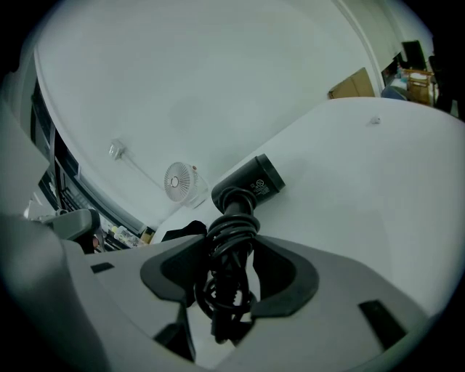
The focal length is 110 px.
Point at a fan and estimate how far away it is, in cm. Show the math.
Position in the image: (184, 186)
Edges: (180, 203), (192, 166)
Apparent size = √((192 − 180)² + (203 − 166)²) = 39 px
Physical size ≈ 13.4 cm
Distance = focal length × physical size ÷ apparent size = 110 × 13.4 ÷ 39 = 37.8 cm
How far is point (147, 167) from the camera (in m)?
0.508
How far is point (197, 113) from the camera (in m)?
0.421
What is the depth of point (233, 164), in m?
0.548
